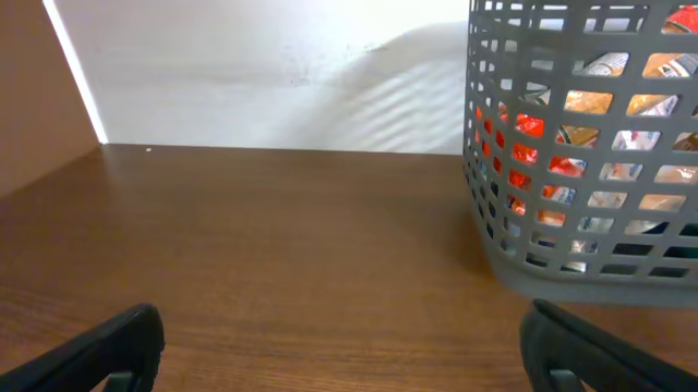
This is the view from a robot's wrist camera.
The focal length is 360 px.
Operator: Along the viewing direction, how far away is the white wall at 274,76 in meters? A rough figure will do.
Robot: 0.58 m
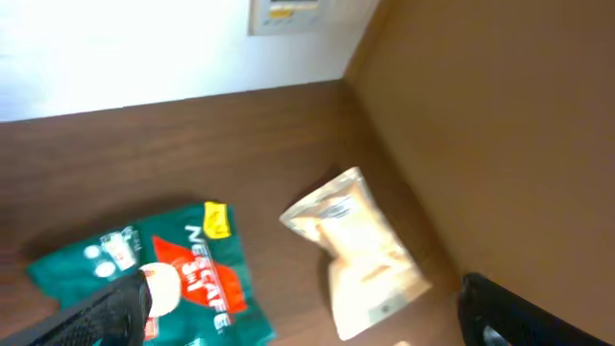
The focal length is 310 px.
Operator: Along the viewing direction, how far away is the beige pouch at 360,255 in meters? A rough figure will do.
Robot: 0.48 m
